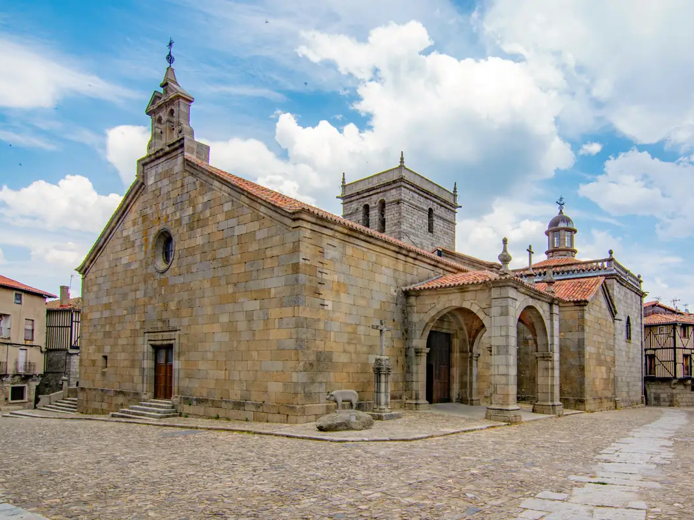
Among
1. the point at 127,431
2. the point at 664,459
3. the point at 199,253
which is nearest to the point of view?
the point at 664,459

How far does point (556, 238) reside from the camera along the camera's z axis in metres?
32.5

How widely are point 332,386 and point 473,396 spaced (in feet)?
26.0

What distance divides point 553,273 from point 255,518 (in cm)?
2303

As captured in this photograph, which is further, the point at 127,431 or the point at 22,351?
the point at 22,351

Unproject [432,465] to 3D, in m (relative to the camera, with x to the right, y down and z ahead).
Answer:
(1.29, 3.08, 8.47)

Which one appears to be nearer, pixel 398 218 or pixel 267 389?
pixel 267 389

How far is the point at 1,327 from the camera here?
109ft

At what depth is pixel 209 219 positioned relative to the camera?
16.4 m

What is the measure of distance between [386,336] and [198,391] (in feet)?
18.1

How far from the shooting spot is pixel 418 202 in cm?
3251

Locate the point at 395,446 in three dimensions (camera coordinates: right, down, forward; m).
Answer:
(0.87, 3.39, 10.26)

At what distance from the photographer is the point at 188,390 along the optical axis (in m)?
16.2

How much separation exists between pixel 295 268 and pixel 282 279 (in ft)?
1.71

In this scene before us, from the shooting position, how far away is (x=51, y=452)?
1012cm

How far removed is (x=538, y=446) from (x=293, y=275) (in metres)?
6.69

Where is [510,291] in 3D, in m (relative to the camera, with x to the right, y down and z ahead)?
(4.45, 0.86, 15.33)

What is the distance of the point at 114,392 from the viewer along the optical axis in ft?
62.0

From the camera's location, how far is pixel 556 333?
18.2 meters

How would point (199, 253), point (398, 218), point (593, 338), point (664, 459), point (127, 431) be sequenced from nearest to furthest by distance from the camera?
point (664, 459)
point (127, 431)
point (199, 253)
point (593, 338)
point (398, 218)

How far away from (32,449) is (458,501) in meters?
8.21

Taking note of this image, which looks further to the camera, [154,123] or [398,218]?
[398,218]

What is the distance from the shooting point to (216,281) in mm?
15882
